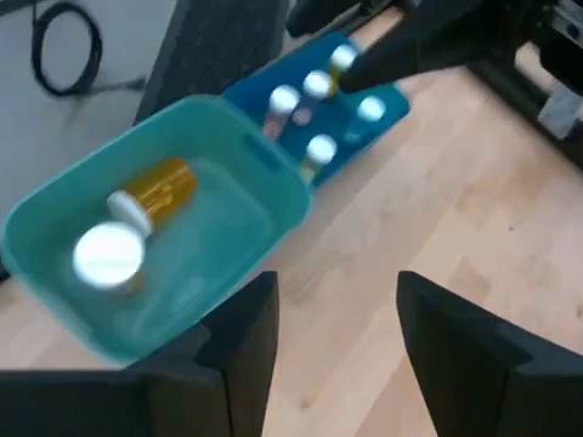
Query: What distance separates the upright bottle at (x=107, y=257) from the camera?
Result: approximately 27.7 cm
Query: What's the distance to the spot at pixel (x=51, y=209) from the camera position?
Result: approximately 29.0 cm
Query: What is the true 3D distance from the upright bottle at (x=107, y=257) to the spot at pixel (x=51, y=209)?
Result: approximately 5.9 cm
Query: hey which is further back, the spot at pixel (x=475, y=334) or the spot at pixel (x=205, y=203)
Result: the spot at pixel (x=205, y=203)
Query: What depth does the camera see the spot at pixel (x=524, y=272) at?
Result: approximately 47.1 cm
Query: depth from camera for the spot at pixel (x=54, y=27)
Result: approximately 134.6 cm
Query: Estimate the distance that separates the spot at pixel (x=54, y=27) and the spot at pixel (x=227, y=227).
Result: approximately 137.9 cm
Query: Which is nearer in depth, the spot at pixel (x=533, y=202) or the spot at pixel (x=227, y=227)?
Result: the spot at pixel (x=227, y=227)
